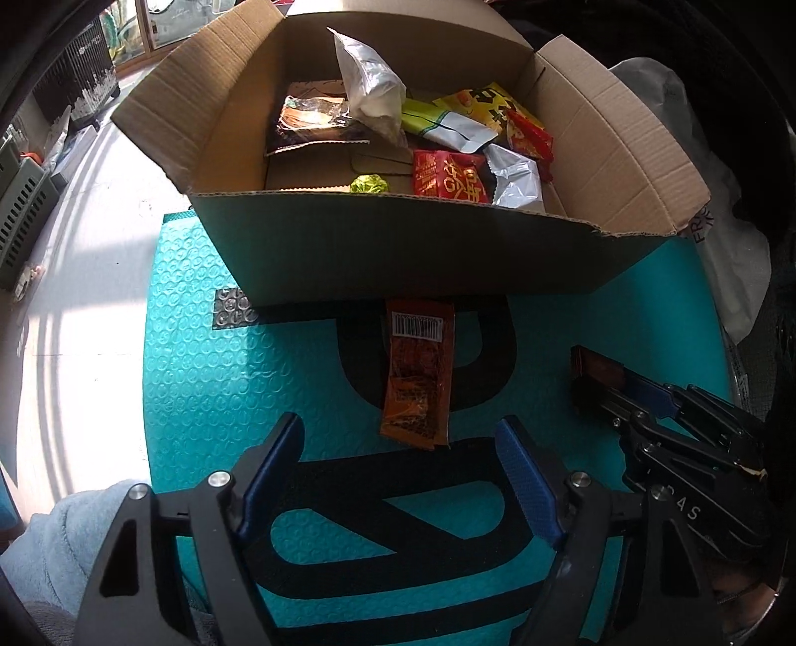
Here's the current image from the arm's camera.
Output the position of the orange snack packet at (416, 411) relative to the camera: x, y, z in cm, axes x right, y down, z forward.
[0.9, 3.6, 14.1]
